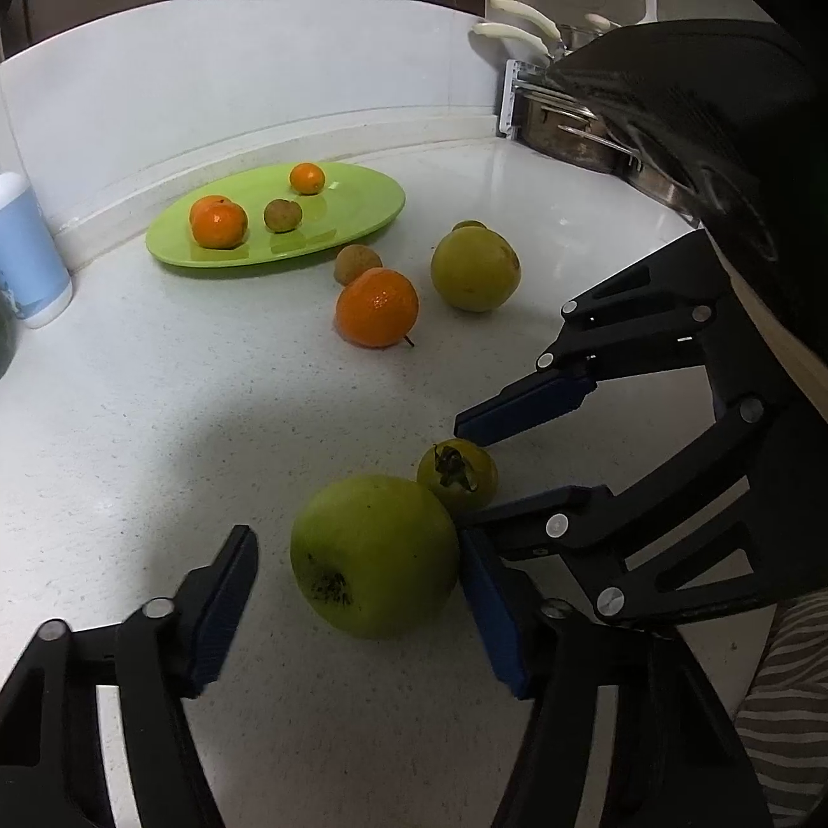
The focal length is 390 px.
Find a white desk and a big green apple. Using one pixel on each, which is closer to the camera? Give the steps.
White desk: pixel (107, 446), depth ≈ 16.8 cm
Big green apple: pixel (374, 555), depth ≈ 9.3 cm
Depths: 9.3 < 16.8
Closer: big green apple
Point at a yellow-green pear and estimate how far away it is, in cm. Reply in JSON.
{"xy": [474, 269], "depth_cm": 18.3}
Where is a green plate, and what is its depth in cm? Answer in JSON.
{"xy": [362, 211], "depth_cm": 28.0}
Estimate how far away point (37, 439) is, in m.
0.17
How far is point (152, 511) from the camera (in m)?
0.15
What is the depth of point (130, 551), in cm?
13.8
